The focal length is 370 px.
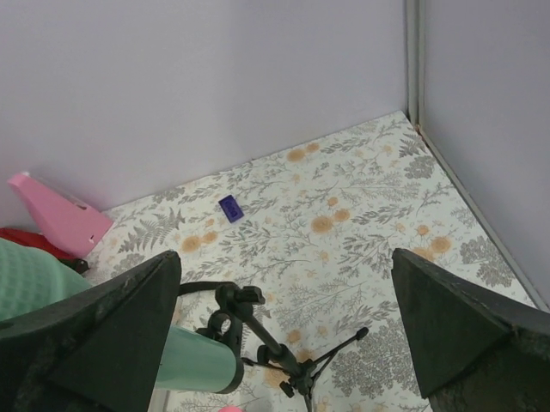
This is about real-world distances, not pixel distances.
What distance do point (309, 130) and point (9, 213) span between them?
0.70m

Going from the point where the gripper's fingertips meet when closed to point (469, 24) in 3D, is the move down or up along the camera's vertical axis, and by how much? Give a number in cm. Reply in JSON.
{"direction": "up", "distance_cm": 27.2}

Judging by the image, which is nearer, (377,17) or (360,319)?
(360,319)

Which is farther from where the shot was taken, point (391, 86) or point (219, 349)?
point (391, 86)

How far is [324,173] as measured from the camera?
0.76 metres

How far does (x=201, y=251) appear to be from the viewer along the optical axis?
0.72 metres

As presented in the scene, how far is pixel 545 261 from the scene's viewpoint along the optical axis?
493 millimetres

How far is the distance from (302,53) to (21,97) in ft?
1.64

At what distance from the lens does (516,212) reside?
52.9 cm

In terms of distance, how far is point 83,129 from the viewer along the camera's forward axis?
72.3 cm

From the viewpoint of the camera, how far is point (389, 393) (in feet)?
1.57

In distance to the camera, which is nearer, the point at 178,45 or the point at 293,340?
the point at 293,340

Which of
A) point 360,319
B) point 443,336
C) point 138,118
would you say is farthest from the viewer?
point 138,118

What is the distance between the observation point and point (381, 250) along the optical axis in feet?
2.01

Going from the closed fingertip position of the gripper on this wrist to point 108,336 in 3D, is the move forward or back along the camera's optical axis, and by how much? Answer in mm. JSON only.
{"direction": "back", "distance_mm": 58}

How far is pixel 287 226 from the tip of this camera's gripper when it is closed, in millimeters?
554

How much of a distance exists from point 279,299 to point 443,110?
452mm

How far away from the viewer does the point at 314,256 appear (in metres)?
0.64

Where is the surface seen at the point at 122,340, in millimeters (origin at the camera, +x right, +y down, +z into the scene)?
(-40, 36, 99)

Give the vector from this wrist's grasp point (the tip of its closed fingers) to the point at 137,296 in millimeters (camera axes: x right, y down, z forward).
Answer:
(-44, 6, -41)

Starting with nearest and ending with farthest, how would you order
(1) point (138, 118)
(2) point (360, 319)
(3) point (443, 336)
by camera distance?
(3) point (443, 336)
(2) point (360, 319)
(1) point (138, 118)

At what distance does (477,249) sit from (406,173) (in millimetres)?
196

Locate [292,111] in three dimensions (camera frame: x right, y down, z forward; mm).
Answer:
(37, -196, 771)

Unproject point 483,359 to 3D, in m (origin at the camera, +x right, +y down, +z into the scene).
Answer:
(0.045, 0.033, 0.078)

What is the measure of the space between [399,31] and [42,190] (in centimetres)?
73.4

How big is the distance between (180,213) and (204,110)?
0.741 ft

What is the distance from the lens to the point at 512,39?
427mm
